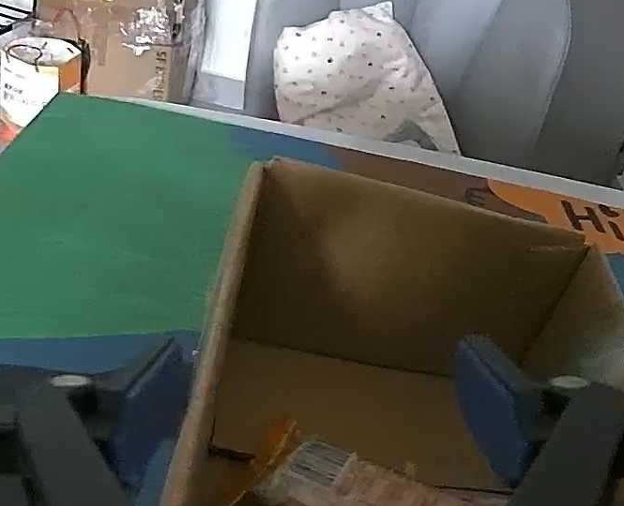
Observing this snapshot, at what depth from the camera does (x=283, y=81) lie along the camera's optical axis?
91.0cm

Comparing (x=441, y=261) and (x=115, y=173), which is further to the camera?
(x=115, y=173)

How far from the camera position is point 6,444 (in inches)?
3.55

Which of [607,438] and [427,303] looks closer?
[607,438]

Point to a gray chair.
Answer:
(412, 7)

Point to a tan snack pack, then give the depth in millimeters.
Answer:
(356, 494), 233 millimeters

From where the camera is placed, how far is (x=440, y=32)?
1.013 m

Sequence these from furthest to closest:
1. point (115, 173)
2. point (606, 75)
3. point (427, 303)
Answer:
point (606, 75)
point (115, 173)
point (427, 303)

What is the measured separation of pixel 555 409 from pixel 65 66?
1.680 meters

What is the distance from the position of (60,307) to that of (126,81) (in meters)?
1.508

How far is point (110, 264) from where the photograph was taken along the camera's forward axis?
365 millimetres

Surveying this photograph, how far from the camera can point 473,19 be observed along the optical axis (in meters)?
0.993

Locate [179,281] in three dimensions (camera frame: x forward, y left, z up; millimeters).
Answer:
(365, 70, -16)

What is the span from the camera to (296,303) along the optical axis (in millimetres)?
315

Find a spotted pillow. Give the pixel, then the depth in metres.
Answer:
(356, 81), 0.929 metres

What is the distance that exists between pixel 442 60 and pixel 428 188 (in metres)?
0.590

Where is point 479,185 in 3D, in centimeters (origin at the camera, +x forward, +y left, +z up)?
(51.9, -12.7, 5.1)

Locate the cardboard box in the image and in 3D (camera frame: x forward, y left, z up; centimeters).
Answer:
(384, 268), at (30.2, -3.1, -0.7)

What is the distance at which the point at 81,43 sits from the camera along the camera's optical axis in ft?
5.407

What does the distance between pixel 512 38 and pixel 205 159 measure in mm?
668

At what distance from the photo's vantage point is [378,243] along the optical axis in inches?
11.61
